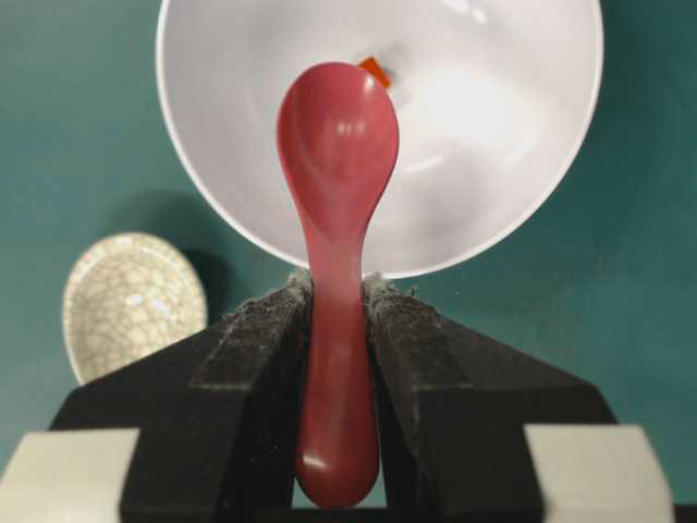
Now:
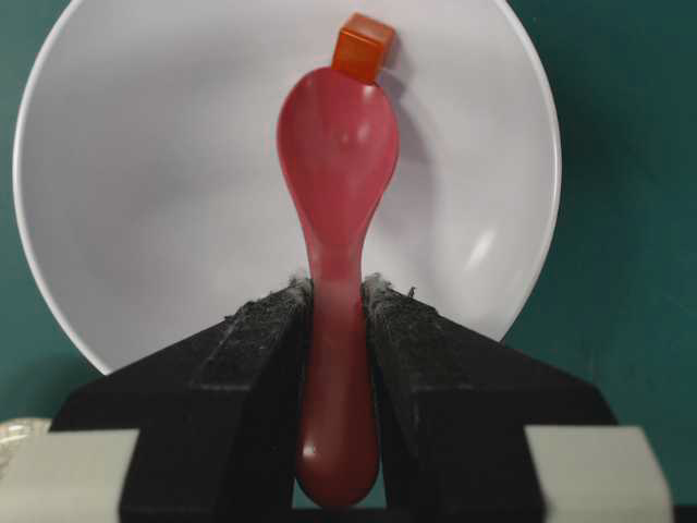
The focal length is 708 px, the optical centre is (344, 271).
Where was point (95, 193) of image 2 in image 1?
[215, 65]
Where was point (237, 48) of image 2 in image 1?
out of view
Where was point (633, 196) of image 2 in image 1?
[664, 124]
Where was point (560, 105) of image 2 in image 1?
[616, 34]
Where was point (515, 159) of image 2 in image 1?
[563, 80]
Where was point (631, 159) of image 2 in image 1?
[669, 91]
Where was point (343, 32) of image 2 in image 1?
out of view
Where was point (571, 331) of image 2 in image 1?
[589, 232]
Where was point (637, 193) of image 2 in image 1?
[669, 122]
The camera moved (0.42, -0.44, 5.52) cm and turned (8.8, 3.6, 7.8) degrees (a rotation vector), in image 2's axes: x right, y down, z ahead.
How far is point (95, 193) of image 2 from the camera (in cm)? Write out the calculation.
In image 1: (215, 65)
Lens distortion: small
Corrected for the turn = (215, 65) rotated by (-8.8, -3.6, -7.8) degrees = (154, 198)
Parallax in x = 154 - 95 = 59 px
Pixels from centre = 154 - 344 = -190 px
Depth = (focal length × move right - pixels from centre × move ahead) / parallax = (708 × 0.42 - (-190) × 5.52) / 59 = (297.36 - (-1048.8)) / 59 = 1346.16 / 59 = 22.8 cm
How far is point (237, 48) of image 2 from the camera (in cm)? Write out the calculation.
In image 1: out of view, so can't triangulate
Estimated depth ≈ 23.7 cm
